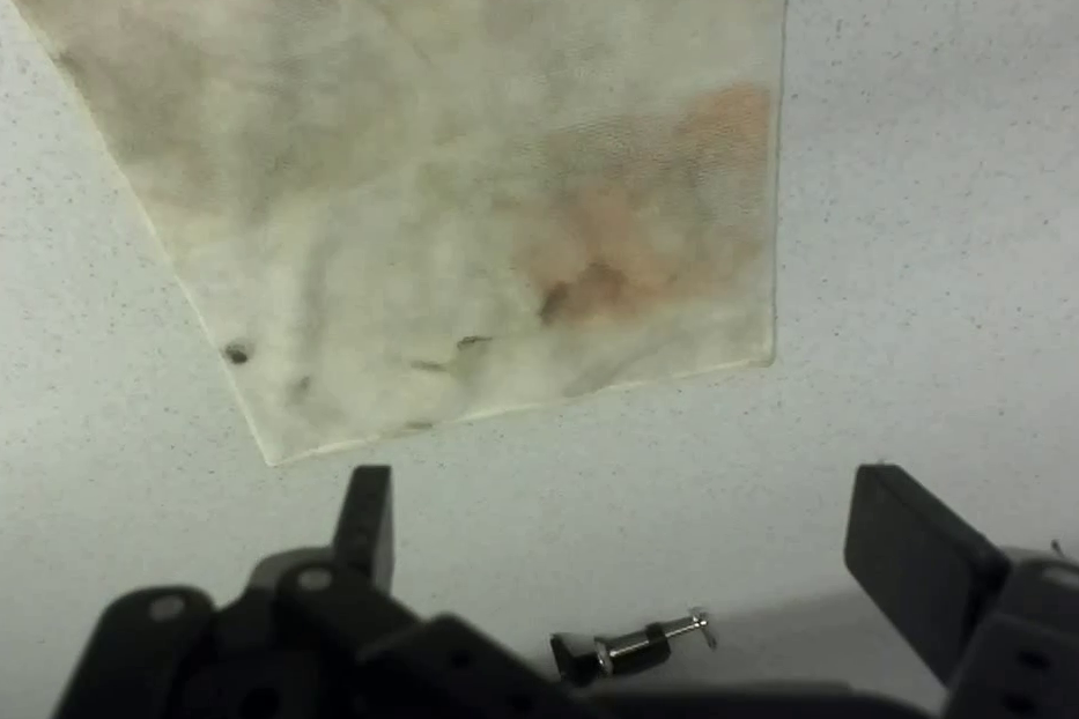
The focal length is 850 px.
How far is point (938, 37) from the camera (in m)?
0.35
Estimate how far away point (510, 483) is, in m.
0.53
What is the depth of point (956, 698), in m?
0.09
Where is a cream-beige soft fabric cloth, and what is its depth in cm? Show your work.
Pixel: (446, 155)
Edge pixels: (148, 214), (773, 214)
Size in the image = 773 - 148 = 625 px
Real size ≈ 29.5 cm
Depth = focal length * real size / size in the image = 850 * 29.5 / 625 = 40.1 cm
